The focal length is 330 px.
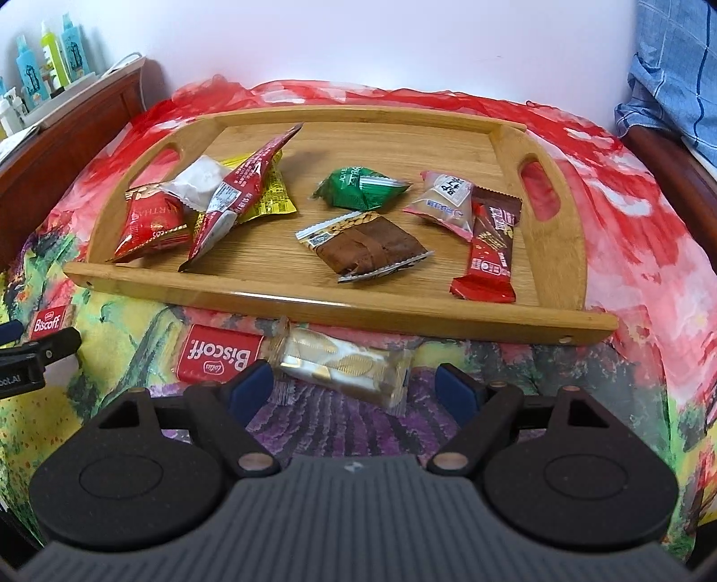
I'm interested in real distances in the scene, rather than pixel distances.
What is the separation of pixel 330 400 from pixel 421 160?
0.21 metres

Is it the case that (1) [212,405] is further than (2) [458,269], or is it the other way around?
(2) [458,269]

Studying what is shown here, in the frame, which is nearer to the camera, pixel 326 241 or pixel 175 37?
pixel 326 241

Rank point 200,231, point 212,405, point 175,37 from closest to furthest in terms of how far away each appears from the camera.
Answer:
point 212,405
point 200,231
point 175,37

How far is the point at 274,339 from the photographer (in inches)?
6.89

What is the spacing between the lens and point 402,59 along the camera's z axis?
48.4 cm

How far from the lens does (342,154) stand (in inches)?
11.10

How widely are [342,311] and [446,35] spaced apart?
0.54 m

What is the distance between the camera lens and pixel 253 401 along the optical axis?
108 millimetres

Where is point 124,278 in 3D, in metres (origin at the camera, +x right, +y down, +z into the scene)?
(-0.149, -0.004, 0.179)

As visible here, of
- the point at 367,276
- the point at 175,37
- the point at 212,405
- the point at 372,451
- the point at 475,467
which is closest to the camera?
the point at 475,467

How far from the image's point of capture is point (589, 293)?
0.616 feet

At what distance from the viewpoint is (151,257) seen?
21.2cm

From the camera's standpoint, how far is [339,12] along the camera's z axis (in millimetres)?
430

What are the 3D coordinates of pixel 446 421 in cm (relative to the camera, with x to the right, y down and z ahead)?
(4.5, 6.7, 15.0)

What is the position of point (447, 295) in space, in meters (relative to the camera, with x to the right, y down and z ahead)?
(0.052, 0.006, 0.182)

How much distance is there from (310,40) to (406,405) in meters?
0.60

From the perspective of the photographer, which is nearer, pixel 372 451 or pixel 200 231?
pixel 372 451

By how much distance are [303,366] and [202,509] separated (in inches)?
4.55

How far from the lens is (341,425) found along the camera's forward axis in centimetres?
15.2

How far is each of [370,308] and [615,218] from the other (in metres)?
0.27

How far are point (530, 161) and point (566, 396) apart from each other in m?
0.24

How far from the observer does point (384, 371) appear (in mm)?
156
